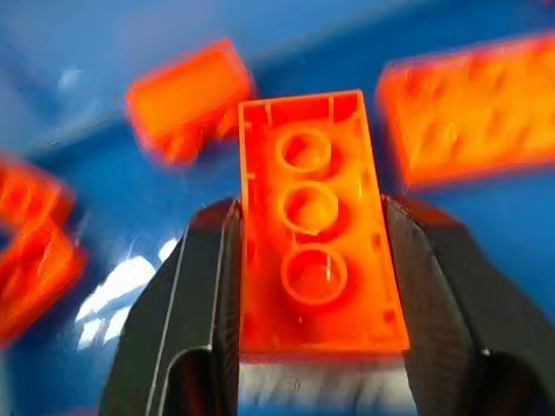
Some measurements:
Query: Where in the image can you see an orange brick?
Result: (315, 240)
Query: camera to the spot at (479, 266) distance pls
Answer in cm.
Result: 7.3
